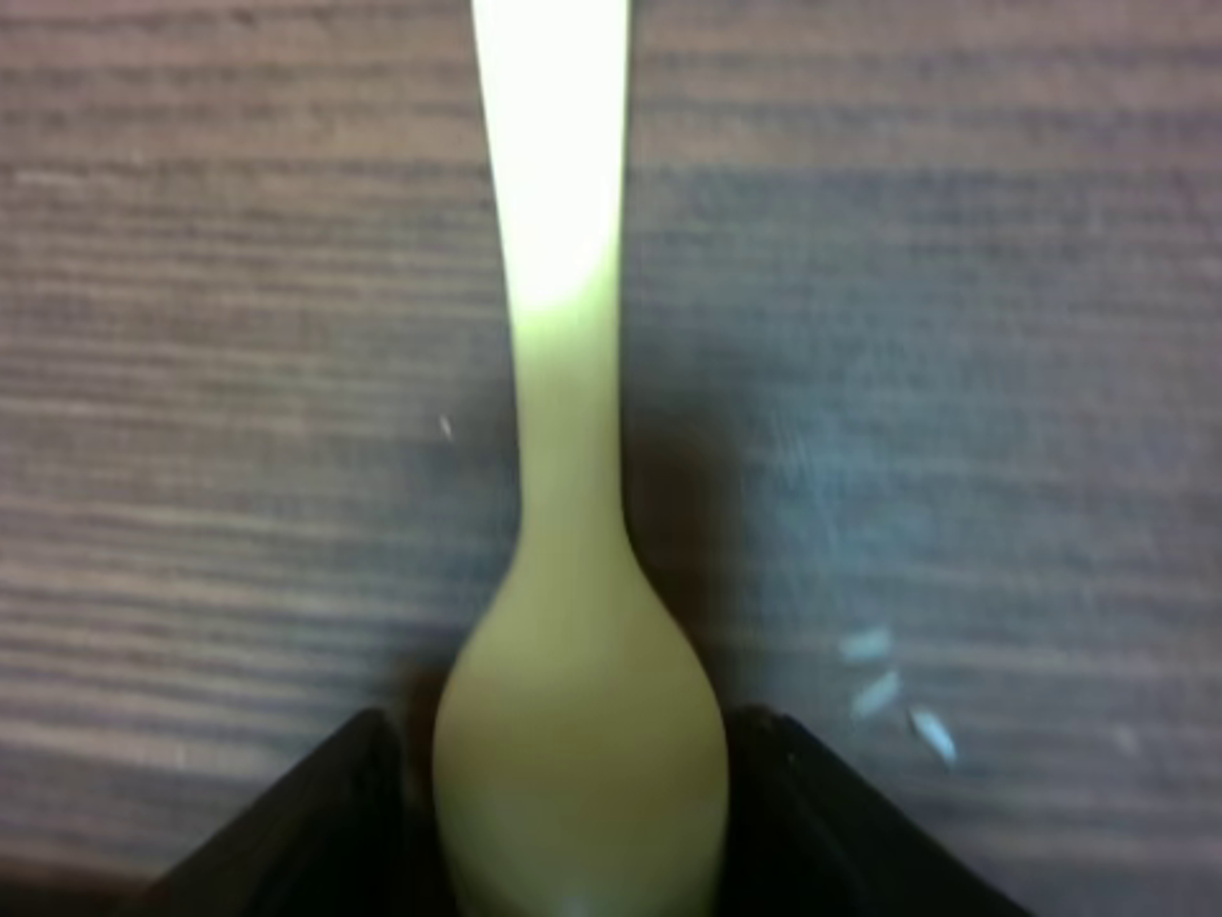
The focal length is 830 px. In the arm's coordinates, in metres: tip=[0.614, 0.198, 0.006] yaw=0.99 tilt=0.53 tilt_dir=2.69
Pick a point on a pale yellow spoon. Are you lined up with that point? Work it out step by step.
Pale yellow spoon: at (579, 739)
Where the gripper would land: (568, 757)
Gap right in the picture ≈ 0.002 m
Gap up in the picture ≈ 0.004 m
Picture right, in the arm's axes = (cos(yaw), sin(yaw)) = (cos(0.99), sin(0.99)) = (0.549, 0.836)
Picture up, in the arm's axes = (-sin(yaw), cos(yaw)) = (-0.836, 0.549)
Move = gap right × picture right + gap up × picture up = 0.002 × (0.549, 0.836) + 0.004 × (-0.836, 0.549) = (-0.002, 0.004) m
New position = tip + move = (0.614, 0.198) + (-0.002, 0.004) = (0.612, 0.202) m
Distance to move = √((-0.002)² + 0.004²) = 0.004 m
Lined up (within 0.02 m)? 0.004 < 0.02, so yes
